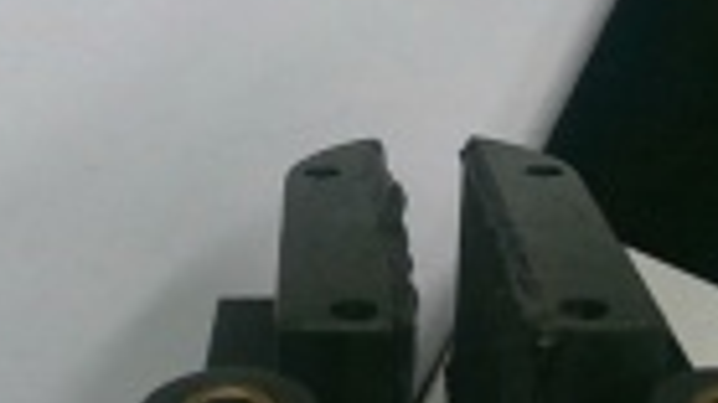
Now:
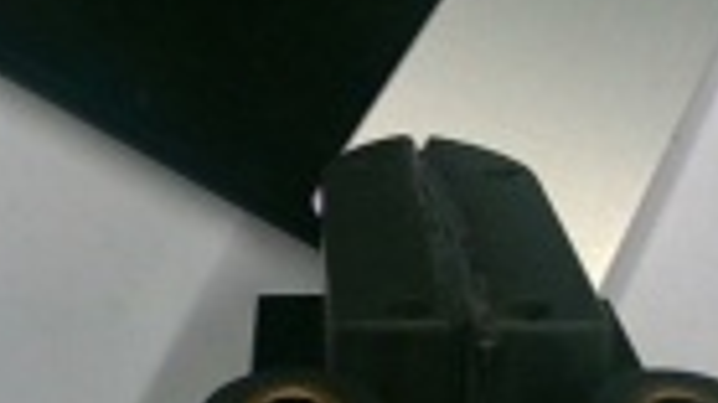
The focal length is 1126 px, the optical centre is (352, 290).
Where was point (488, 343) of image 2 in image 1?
on the gripper
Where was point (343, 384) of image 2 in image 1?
on the gripper
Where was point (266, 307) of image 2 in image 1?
on the gripper
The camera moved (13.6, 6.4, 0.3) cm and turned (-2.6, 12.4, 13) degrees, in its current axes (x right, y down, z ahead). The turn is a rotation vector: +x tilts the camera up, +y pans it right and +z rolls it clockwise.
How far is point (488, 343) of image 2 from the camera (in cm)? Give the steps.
In image 1: it moves with the camera, so can't triangulate
Depth by eye ≈ 8.0 cm
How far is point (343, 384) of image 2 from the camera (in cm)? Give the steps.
In image 1: it moves with the camera, so can't triangulate
Depth by eye ≈ 7.9 cm
